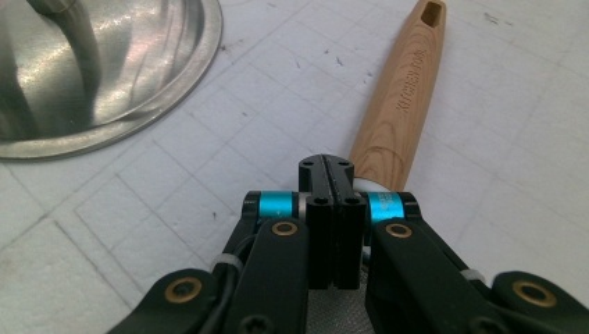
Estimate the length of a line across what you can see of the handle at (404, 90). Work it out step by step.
True span ≈ 2.4 cm
Edges: (376, 81), (429, 99)
Span in pixels = √((429 − 376)² + (99 − 81)²) = 56 px
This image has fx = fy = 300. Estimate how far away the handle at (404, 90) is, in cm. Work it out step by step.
Depth = focal length × true span ÷ span in pixels = 300 × 2.4 ÷ 56 = 12.9 cm
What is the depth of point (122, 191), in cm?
11.9
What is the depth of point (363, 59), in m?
0.15
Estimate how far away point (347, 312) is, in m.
0.10
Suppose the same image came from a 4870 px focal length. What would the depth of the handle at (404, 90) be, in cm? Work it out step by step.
Depth = focal length × true span ÷ span in pixels = 4870 × 2.4 ÷ 56 = 208.7 cm
